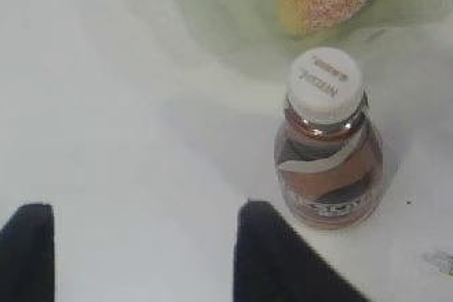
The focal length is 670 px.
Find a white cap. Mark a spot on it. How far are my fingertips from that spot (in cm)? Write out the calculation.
Where the fingertips would meet: at (143, 251), depth ~ 12.0 cm
White cap: at (327, 91), depth ~ 29.1 cm
Forward = object depth - fingertip depth = 29.1 - 12.0 = 17.1 cm
Right of the fingertips ~ 8.2 cm
Down from the fingertips ~ -2.4 cm
Straight-line distance = sqrt(forward**2 + right**2 + down**2) = sqrt(17.1**2 + 8.2**2 + (-2.4)**2) = 19.1 cm
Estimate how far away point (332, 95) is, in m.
0.289
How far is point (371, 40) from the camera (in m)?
0.475
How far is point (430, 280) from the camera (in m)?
0.397
